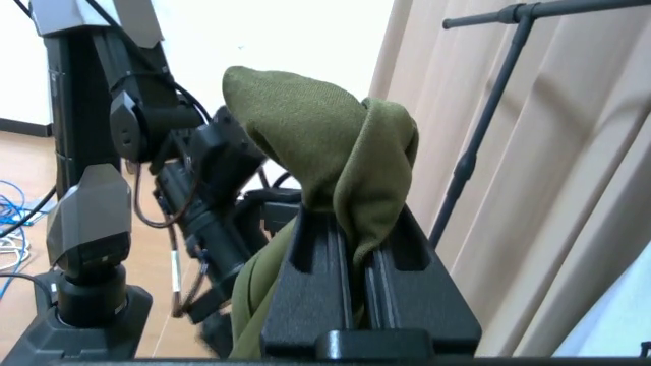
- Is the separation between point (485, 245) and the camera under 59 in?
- Yep.
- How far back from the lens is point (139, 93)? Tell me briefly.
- Around 13.5 in.
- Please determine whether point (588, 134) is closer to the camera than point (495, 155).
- Yep.
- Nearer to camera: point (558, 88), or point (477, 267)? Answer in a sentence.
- That would be point (558, 88).
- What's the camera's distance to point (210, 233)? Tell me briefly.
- Close to 12.8 in.
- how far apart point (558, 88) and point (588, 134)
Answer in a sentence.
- I'd say 3.6 in.
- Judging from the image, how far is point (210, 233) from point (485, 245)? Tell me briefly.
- 23.7 in or so.
